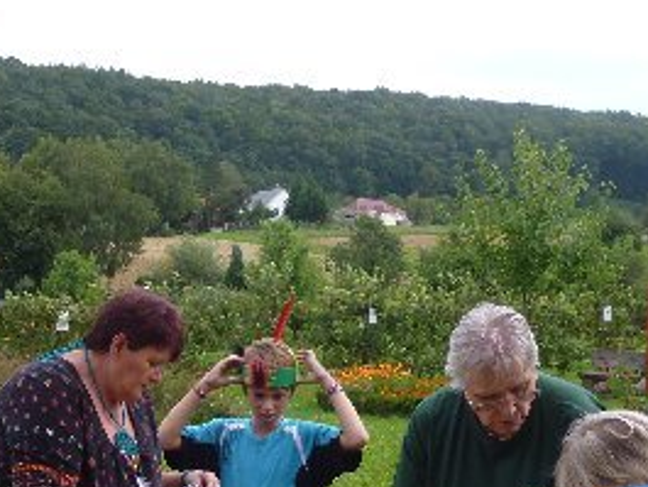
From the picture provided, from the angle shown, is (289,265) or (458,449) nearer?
(458,449)

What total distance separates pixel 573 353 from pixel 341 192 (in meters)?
40.5

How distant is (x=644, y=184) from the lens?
203 ft

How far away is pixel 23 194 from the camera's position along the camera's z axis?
53.4 metres

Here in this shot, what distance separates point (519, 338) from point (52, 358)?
1336mm

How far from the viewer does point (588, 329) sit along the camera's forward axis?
71.8 feet

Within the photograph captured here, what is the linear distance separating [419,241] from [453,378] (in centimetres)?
4546

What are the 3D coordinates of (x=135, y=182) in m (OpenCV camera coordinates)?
(-8.07, -2.60, 57.60)

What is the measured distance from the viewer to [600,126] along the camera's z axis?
63.9m

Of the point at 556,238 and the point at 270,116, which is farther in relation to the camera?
the point at 270,116

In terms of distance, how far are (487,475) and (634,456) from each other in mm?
1005

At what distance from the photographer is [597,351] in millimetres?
21876

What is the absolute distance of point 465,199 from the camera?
22.4 m

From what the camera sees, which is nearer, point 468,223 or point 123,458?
point 123,458

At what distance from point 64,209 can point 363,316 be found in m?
34.1

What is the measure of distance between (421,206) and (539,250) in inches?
1398

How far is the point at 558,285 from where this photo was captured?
69.7 ft

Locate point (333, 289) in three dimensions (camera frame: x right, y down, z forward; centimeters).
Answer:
(16, 76, 2184)

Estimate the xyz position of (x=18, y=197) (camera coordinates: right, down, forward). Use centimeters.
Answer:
(-1212, -183, 5318)

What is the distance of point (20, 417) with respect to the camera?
3528mm

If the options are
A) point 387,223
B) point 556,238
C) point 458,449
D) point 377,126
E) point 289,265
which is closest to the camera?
point 458,449

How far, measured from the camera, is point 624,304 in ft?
78.3

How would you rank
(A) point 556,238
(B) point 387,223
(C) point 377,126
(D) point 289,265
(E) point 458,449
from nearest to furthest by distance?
(E) point 458,449 < (A) point 556,238 < (D) point 289,265 < (B) point 387,223 < (C) point 377,126
